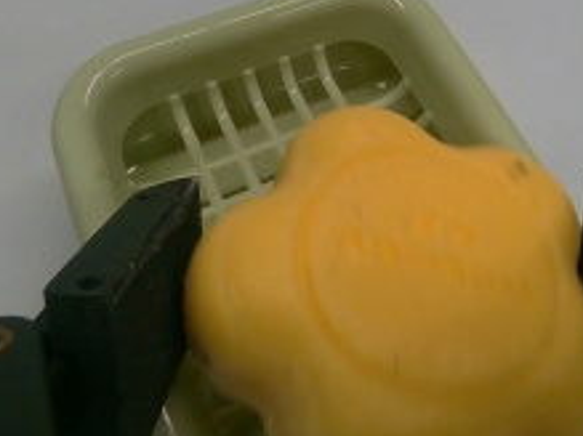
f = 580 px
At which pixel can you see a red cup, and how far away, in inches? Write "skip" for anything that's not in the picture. skip
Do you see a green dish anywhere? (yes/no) yes
